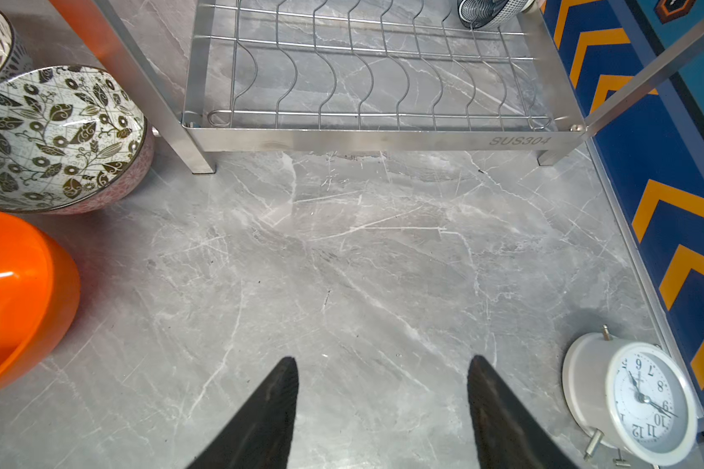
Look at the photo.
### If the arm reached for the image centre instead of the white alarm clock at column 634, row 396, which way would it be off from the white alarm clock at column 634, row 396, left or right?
left

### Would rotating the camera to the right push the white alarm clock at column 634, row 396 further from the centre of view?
no

